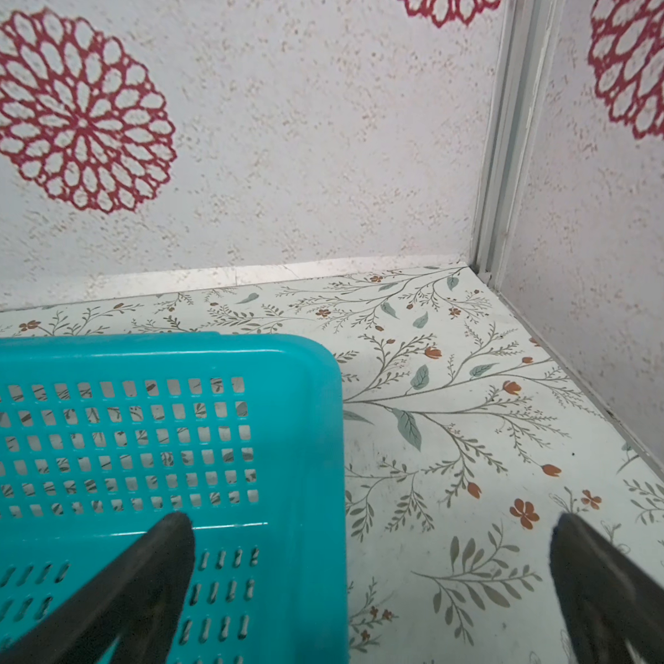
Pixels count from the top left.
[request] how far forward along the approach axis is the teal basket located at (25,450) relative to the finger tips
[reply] 74 millimeters
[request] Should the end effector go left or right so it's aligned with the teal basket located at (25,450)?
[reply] left
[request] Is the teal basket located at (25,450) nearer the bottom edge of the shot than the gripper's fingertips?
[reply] no
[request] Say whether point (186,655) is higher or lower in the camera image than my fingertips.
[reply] lower
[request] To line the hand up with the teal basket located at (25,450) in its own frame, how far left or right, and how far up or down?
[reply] 173 millimeters to the left, then 45 millimeters down
